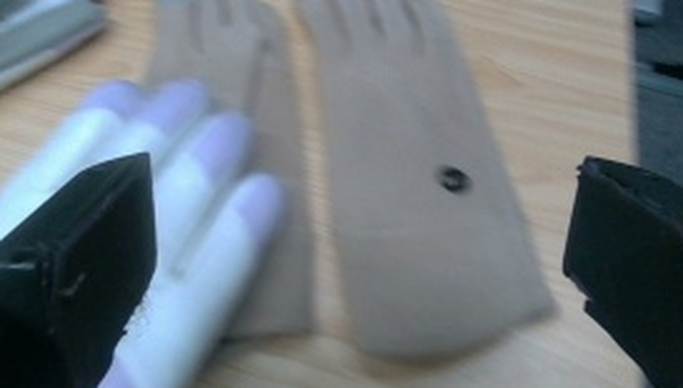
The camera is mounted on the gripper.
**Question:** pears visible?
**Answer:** Nope

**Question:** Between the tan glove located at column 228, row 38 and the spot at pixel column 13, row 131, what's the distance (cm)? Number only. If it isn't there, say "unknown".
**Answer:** 12.2

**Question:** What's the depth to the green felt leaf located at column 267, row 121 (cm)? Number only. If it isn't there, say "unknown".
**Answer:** unknown

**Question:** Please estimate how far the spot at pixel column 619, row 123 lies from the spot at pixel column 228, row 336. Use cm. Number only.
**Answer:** 23.3

